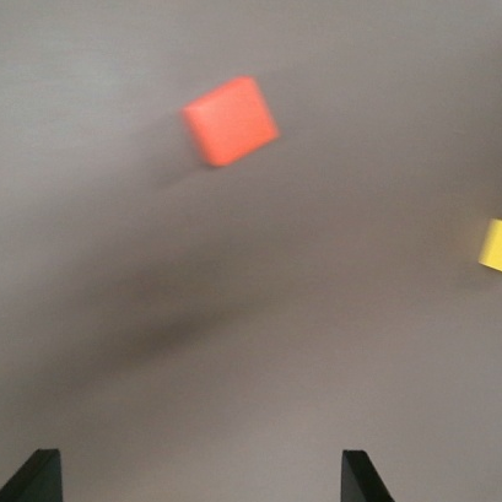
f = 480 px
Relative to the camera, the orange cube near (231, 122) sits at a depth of 13.8 inches.
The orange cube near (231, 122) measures 2.3 inches across.
